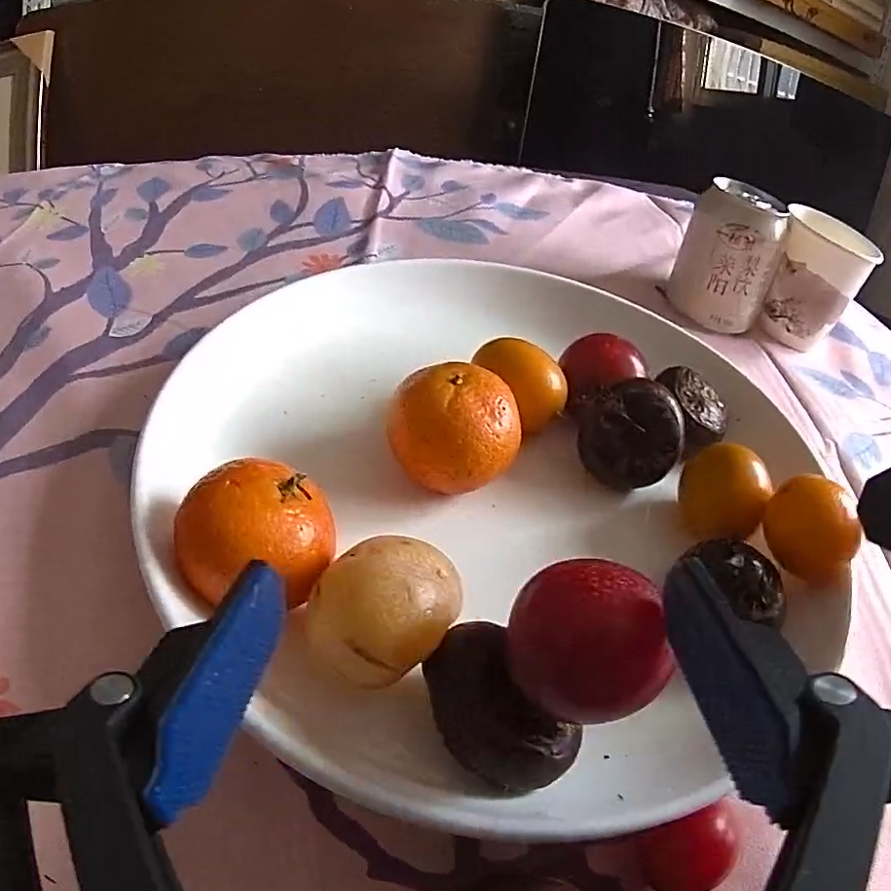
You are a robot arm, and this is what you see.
If the picture were rotated 90 degrees clockwise, would the dark wrinkled fruit located at (495,711) appear below or above the paper cup?
above
For a time-of-flight sensor at the lens, would the small orange fruit located at (524,385) or the small red fruit located at (689,847) return its echo later? Answer the small red fruit located at (689,847) or the small orange fruit located at (524,385).
the small orange fruit
Suppose something hits the paper cup on the side opposite the tan fruit located at (385,611). Does the paper cup move right or left in the image?
left
If the gripper traveled in a straight line from the camera to each object, which trip would be longer, the mandarin located at (256,528) or the small orange fruit located at (524,385)?
the small orange fruit
Moving the mandarin located at (256,528) and the paper cup only sideways so that one eclipses the other as seen from the camera, which does the eclipsing, the paper cup or the mandarin located at (256,528)?
the mandarin
A curtain is raised over the photo from its bottom edge. Which of the dark wrinkled fruit located at (495,711) or the paper cup gets covered first?
the dark wrinkled fruit
